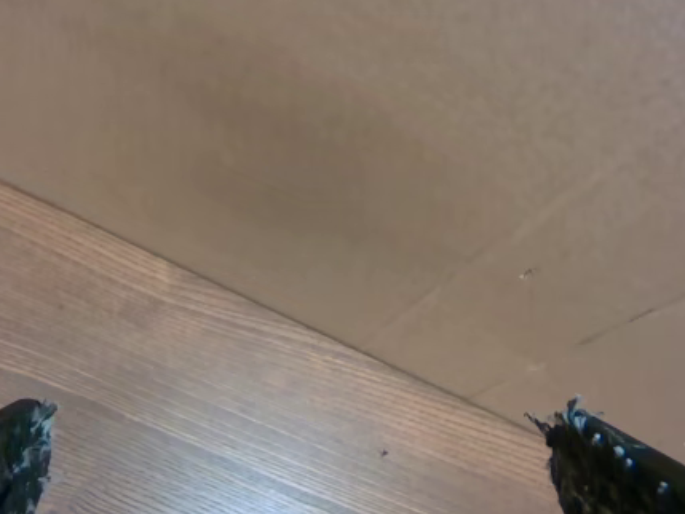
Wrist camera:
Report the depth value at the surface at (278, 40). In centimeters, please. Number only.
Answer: 32.6
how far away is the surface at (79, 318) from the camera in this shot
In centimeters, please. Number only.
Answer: 49.7
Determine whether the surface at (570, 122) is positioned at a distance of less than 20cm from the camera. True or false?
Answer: false
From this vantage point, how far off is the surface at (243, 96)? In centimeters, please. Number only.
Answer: 36.8
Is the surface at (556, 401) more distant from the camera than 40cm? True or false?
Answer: true
